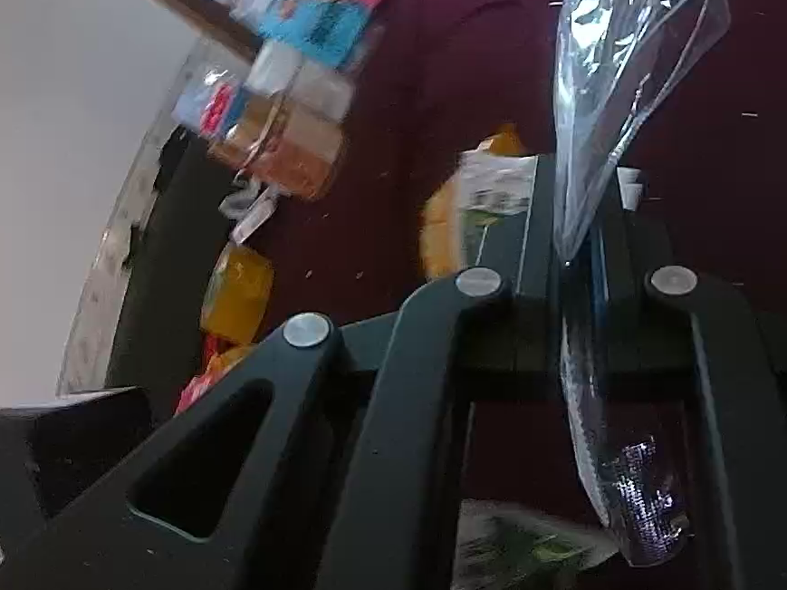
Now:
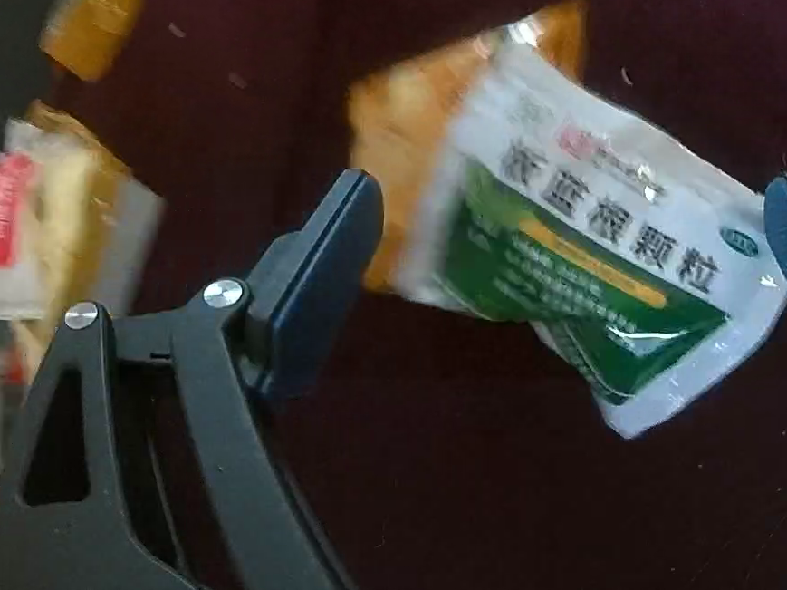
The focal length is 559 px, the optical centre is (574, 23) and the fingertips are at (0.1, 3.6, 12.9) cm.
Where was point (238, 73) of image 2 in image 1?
[359, 270]
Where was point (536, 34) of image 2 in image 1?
[486, 145]
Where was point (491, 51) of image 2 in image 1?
[460, 161]
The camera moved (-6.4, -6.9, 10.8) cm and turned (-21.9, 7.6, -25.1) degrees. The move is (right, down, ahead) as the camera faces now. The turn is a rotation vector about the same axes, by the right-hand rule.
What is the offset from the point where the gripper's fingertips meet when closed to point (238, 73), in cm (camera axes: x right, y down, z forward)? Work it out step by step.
Same point in image 1: (359, 270)
Lens distortion: too large to triangulate
Estimated depth ≈ 22.8 cm
Right of the camera ≈ -15.8 cm
Down from the camera ≈ 2.4 cm
Offset = (right, down, depth) − fingertips = (-15.8, 2.4, 22.8) − (0.1, 3.6, 12.9) = (-15.9, -1.2, 9.9) cm
Would closing now pinch that exact spot? no
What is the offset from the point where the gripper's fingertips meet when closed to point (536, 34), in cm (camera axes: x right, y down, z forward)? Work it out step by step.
Same point in image 1: (486, 145)
Lens distortion: small
Corrected for the turn = (486, 145) rotated by (21.9, -7.6, 25.1) degrees = (411, -132)
Parallax in y = -132 − 34 = -166 px
Pixels from centre = -132 − 23 = -155 px
Depth = (focal length × move down − pixels from centre × move ahead) / parallax = (559 × (-6.9) − (-155) × 10.8) / (-166) = (-3857.1 − (-1674)) / (-166) = -2183.1 / (-166) = 13.2 cm
Right of the camera = (x − centre x) × depth / focal length = (536 − 574) × 13.2 / 559 = -0.9 cm
Down from the camera = (y − centre y) × depth / focal length = (34 − 23) × 13.2 / 559 = 0.3 cm
Offset = (right, down, depth) − fingertips = (-0.9, 0.3, 13.2) − (0.1, 3.6, 12.9) = (-1.0, -3.3, 0.3) cm
Would closing now pinch that exact spot? no
